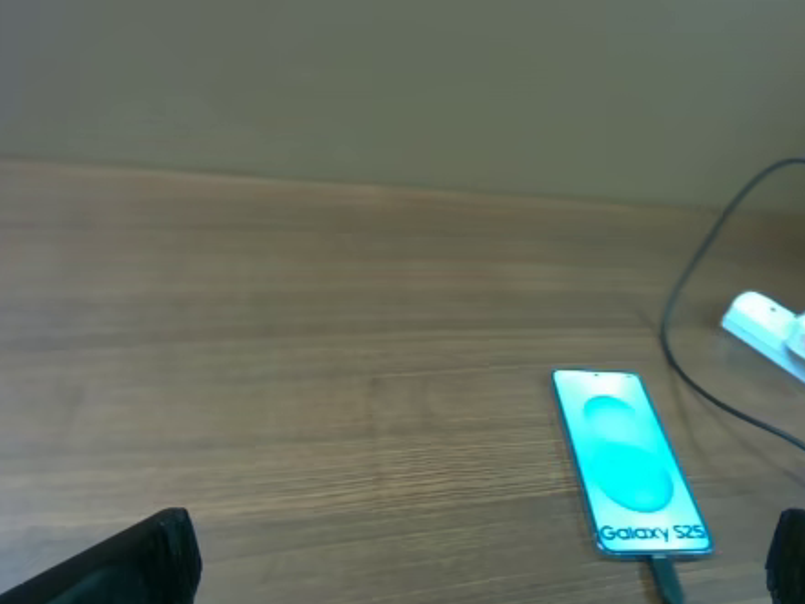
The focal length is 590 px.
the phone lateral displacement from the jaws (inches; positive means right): 3.6
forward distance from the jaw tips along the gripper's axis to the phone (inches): 7.9
